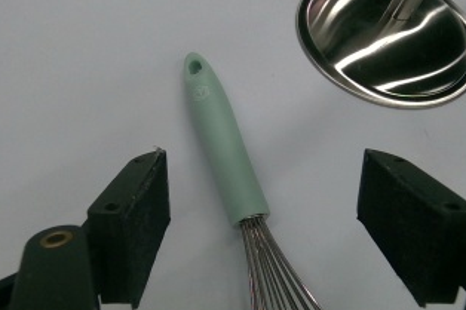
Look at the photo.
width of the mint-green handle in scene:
22 mm.
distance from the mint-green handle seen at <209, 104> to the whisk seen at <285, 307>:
120 mm.
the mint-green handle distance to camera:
195 mm.
